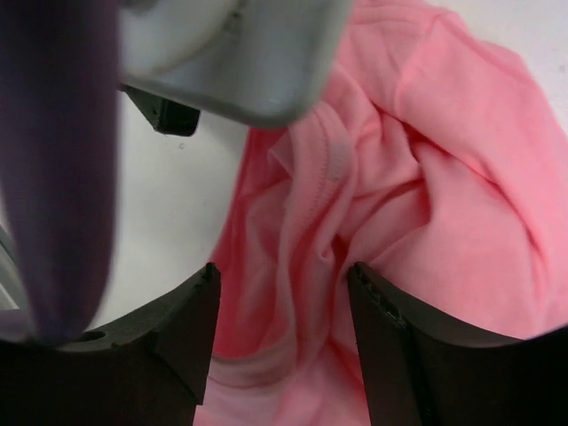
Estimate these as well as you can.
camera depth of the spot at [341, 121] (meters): 0.15
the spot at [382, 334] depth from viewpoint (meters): 0.10
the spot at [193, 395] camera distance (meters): 0.10
